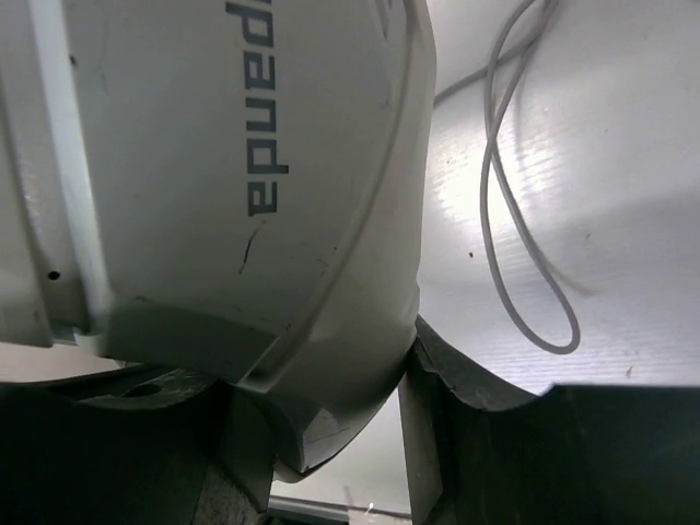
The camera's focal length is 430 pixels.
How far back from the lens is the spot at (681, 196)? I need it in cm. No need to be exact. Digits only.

21

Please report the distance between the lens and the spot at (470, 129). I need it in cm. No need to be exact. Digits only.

26

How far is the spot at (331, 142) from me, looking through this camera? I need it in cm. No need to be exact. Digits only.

8

